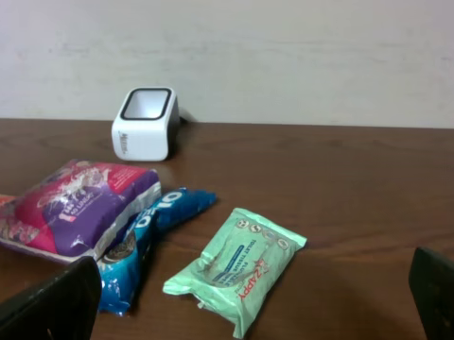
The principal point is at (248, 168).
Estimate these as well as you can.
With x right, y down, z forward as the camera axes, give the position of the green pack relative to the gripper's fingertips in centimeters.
-1.6, 5.7, 16.2
